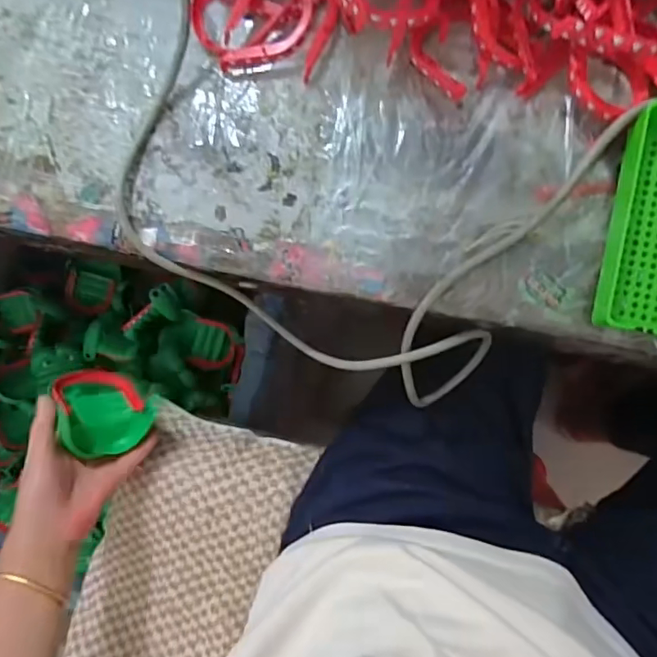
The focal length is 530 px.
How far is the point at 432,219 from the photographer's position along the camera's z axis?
0.385 meters

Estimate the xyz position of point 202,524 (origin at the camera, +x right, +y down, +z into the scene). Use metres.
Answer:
(-0.130, 0.203, 0.544)

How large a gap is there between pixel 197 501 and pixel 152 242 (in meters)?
0.281

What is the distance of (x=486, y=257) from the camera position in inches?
14.86

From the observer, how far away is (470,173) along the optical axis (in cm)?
38.6

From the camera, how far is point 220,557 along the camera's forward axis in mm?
542

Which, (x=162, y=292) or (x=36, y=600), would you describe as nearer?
(x=36, y=600)

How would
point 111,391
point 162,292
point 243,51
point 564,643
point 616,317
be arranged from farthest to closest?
point 162,292, point 111,391, point 243,51, point 616,317, point 564,643

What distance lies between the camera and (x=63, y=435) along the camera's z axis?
1.572ft

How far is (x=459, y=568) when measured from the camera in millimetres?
360

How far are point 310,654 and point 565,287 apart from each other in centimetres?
30.9

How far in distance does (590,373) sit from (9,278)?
1.125 metres

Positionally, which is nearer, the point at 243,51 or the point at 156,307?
the point at 243,51

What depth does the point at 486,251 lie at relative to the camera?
0.377 meters

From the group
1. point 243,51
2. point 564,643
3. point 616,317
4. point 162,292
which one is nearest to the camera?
point 564,643

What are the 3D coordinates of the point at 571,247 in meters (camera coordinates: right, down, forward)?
(0.173, -0.057, 0.373)

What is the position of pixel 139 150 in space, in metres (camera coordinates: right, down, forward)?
(-0.149, -0.141, 0.415)

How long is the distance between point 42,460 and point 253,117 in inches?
13.70

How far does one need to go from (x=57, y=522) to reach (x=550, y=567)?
404 mm

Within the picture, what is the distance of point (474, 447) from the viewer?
486 mm

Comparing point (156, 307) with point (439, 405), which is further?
point (156, 307)

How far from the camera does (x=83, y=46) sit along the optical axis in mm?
432

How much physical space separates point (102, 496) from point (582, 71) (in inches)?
20.89
